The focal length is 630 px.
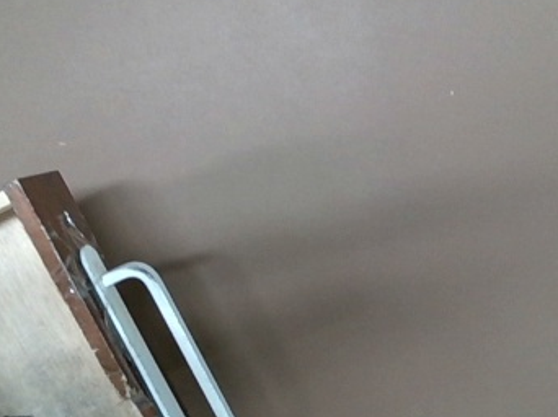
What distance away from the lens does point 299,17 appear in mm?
520

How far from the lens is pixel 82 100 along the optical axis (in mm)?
527

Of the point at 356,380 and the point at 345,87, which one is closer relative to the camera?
the point at 345,87

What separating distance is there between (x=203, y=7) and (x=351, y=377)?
0.35 m

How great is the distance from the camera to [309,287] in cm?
56.0

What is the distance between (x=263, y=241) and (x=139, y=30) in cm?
20.7

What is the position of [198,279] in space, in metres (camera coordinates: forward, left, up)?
(0.556, 0.071, -0.062)

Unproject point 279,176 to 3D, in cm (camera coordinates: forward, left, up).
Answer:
(54.2, 0.0, 2.7)

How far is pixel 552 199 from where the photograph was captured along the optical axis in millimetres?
552

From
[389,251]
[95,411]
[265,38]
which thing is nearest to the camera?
[95,411]

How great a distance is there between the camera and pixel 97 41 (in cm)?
51.9

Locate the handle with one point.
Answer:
(180, 391)

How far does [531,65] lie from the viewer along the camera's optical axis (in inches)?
20.93

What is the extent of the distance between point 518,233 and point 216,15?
0.32 metres

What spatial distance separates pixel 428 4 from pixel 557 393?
367mm

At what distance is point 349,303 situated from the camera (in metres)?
0.56

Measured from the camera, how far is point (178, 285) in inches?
21.93

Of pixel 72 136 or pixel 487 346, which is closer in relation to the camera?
pixel 72 136
